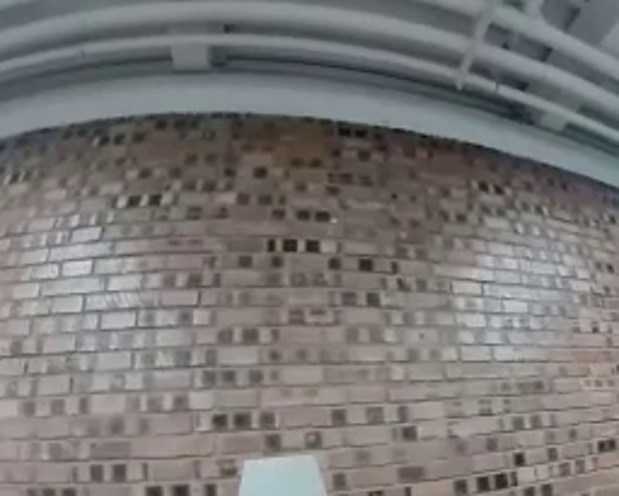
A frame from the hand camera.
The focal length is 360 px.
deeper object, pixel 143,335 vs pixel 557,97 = pixel 557,97
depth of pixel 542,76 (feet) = 4.5
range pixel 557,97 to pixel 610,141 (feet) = 2.0
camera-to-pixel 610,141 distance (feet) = 5.9
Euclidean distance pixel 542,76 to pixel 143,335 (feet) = 5.6
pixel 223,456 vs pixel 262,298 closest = pixel 223,456
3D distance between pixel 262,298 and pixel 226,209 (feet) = 1.2
